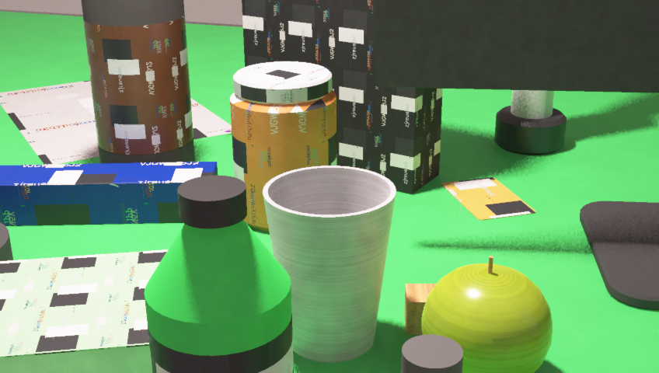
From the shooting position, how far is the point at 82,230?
0.720 m

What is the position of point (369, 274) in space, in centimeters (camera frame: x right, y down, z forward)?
(2.4, 5.3, 51.7)

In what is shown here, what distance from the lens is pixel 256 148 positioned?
2.241 feet

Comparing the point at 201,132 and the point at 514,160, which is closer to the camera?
the point at 514,160

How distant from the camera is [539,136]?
0.864 m

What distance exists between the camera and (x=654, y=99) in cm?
105.1

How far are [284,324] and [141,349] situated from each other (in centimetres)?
14.9

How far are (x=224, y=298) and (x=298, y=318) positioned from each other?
0.538 feet

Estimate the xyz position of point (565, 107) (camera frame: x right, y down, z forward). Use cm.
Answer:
(27.9, -9.3, 102.5)

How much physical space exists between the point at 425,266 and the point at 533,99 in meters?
0.288

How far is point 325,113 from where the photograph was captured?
685 millimetres

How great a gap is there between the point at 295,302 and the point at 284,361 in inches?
5.01

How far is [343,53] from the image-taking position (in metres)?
0.773

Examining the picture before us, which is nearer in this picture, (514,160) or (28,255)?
(28,255)

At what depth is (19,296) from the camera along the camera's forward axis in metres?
0.558

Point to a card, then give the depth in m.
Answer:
(487, 198), 0.773 m

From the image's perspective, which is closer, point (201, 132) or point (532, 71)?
point (532, 71)

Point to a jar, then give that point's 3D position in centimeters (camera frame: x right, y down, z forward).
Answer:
(280, 126), at (-3.8, -4.7, 67.1)

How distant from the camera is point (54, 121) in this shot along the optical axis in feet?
3.251
